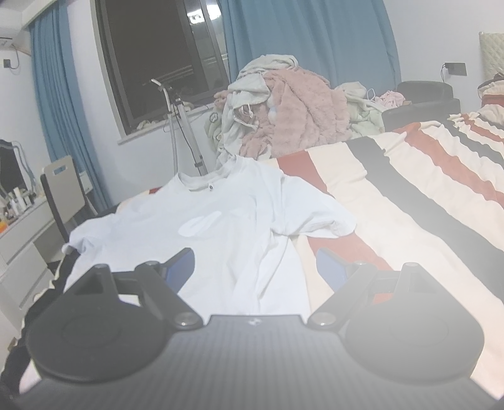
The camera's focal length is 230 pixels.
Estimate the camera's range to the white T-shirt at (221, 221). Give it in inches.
17.9 in

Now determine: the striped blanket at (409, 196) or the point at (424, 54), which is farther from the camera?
the point at (424, 54)

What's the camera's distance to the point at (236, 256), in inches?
13.6 in

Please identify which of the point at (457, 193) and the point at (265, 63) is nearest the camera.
the point at (457, 193)

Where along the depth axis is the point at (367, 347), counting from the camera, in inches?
1.7 in

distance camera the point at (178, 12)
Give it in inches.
55.3 in

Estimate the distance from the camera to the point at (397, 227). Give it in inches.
13.4 in

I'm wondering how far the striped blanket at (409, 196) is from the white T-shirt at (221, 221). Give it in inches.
15.3 in

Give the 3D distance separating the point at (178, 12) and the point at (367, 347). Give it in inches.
85.1 in

